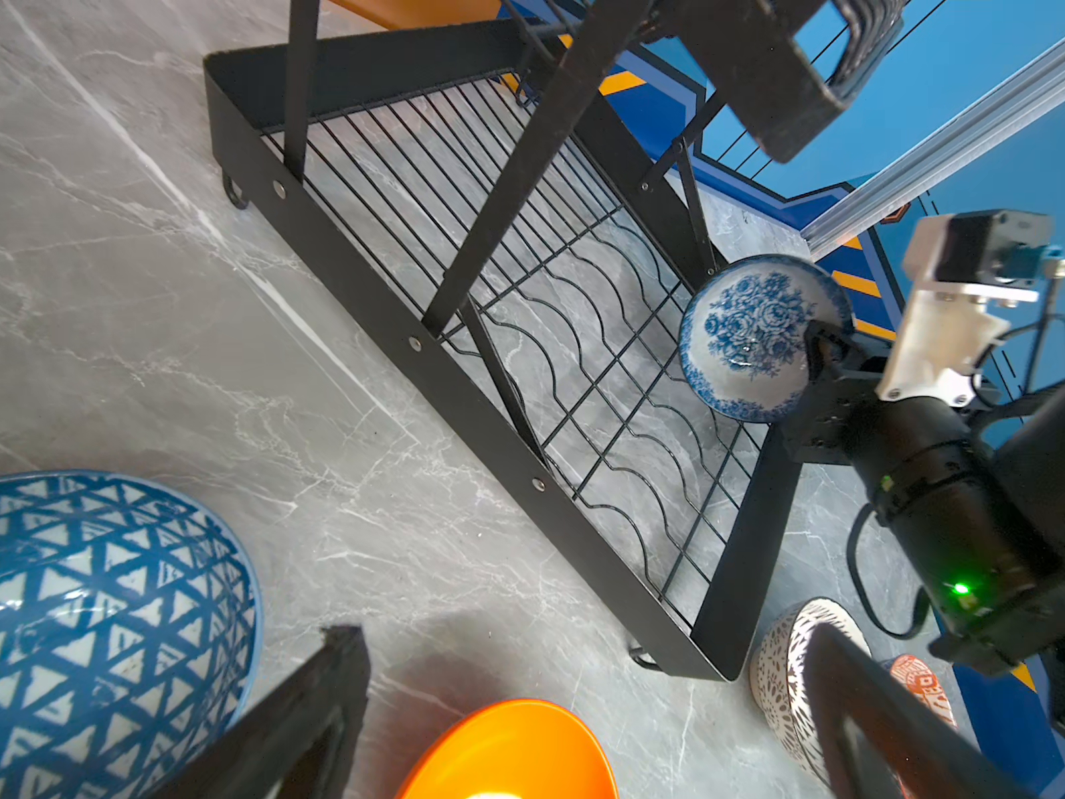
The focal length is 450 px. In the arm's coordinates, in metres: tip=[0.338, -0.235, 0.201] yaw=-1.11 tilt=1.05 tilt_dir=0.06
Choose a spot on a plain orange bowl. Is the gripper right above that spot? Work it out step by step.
Plain orange bowl: pixel (519, 751)
Where the gripper would land: (381, 645)
Error right in the picture ≈ 0.066 m
Error up in the picture ≈ -0.045 m
Picture right, in the arm's axes = (cos(yaw), sin(yaw)) = (cos(-1.11), sin(-1.11)) = (0.445, -0.896)
Picture up, in the arm's axes = (-sin(yaw), cos(yaw)) = (0.896, 0.445)
Move = error right · picture right + error up · picture up = 0.066 · (0.445, -0.896) + (-0.045) · (0.896, 0.445) = (-0.011, -0.079) m
New position = tip + move = (0.338, -0.235) + (-0.011, -0.079) = (0.327, -0.314) m
Distance to move = √((-0.011)² + (-0.079)²) = 0.080 m
Lined up (within 0.02 m)? 0.080 ≥ 0.02, so no
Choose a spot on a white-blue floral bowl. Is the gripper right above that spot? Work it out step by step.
White-blue floral bowl: pixel (747, 316)
Where the gripper would land: (381, 645)
Error right in the picture ≈ 0.201 m
Error up in the picture ≈ 0.205 m
Picture right, in the arm's axes = (cos(yaw), sin(yaw)) = (cos(-1.11), sin(-1.11)) = (0.445, -0.896)
Picture up, in the arm's axes = (-sin(yaw), cos(yaw)) = (0.896, 0.445)
Move = error right · picture right + error up · picture up = 0.201 · (0.445, -0.896) + 0.205 · (0.896, 0.445) = (0.273, -0.089) m
New position = tip + move = (0.338, -0.235) + (0.273, -0.089) = (0.611, -0.324) m
Distance to move = √(0.273² + (-0.089)²) = 0.287 m
Lined up (within 0.02 m)? 0.287 ≥ 0.02, so no
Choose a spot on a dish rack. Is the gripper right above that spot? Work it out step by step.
Dish rack: pixel (367, 132)
Where the gripper would land: (381, 645)
Error right in the picture ≈ -0.068 m
Error up in the picture ≈ 0.307 m
Picture right, in the arm's axes = (cos(yaw), sin(yaw)) = (cos(-1.11), sin(-1.11)) = (0.445, -0.896)
Picture up, in the arm's axes = (-sin(yaw), cos(yaw)) = (0.896, 0.445)
Move = error right · picture right + error up · picture up = -0.068 · (0.445, -0.896) + 0.307 · (0.896, 0.445) = (0.245, 0.198) m
New position = tip + move = (0.338, -0.235) + (0.245, 0.198) = (0.583, -0.037) m
Distance to move = √(0.245² + 0.198²) = 0.315 m
Lined up (within 0.02 m)? 0.315 ≥ 0.02, so no
